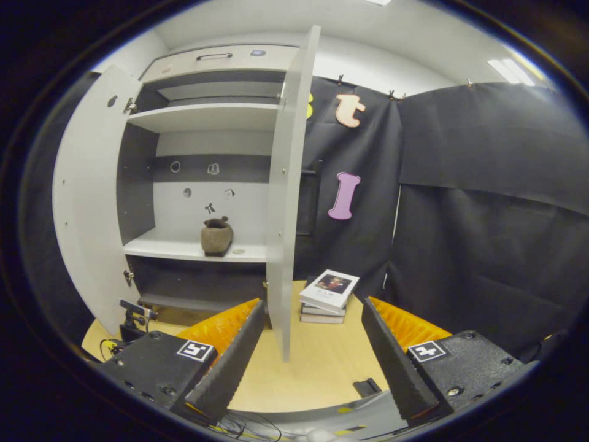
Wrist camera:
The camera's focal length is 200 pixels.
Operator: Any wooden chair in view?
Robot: No.
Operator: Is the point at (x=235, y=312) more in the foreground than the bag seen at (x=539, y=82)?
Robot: I'd need a view that shows the bag, and this one doesn't.
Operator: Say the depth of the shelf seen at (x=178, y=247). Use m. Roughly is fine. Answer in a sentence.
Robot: The depth at the shelf seen at (x=178, y=247) is 0.53 m.
